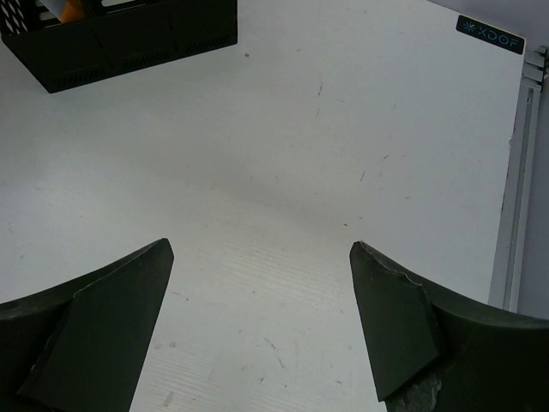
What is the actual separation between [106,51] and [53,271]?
25.5cm

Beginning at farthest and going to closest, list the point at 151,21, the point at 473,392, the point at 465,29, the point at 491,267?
the point at 465,29 > the point at 491,267 > the point at 151,21 > the point at 473,392

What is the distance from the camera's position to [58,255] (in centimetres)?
36.5

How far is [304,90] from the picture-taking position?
0.455 m

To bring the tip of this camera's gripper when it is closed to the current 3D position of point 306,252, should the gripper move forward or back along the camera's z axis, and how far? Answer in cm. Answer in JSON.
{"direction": "forward", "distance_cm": 24.4}

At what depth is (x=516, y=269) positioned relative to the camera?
1.410 ft

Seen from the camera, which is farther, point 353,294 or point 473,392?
point 353,294

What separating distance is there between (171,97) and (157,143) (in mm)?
67

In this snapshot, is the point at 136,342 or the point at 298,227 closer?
the point at 136,342

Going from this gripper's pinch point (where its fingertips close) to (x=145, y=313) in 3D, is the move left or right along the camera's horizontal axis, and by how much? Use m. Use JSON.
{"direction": "left", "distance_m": 0.040}

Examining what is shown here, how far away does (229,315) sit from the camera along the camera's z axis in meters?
0.366

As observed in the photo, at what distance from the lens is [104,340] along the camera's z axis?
9.2cm

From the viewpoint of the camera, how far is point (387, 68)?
1.574 ft

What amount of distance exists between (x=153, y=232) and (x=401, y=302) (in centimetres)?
33.7

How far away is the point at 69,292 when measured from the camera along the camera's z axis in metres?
0.086

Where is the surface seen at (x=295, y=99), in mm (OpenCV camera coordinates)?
(28, -150, 450)

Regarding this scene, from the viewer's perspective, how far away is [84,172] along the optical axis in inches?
15.51

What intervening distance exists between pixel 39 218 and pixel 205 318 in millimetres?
219

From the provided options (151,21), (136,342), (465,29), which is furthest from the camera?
(465,29)

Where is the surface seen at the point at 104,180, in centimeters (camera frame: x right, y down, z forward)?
(-20.1, -3.6, 39.3)

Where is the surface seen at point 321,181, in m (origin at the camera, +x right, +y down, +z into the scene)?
(0.058, -0.037, 0.420)

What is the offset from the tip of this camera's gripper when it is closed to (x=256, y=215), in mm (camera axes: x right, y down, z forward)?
(-16, -11, 251)

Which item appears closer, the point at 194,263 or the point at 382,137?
the point at 194,263

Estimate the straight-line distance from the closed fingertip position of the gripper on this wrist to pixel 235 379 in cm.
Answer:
25.7

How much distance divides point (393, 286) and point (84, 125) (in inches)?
16.96

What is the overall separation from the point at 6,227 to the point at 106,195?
0.110m

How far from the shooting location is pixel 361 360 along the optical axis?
0.366 m
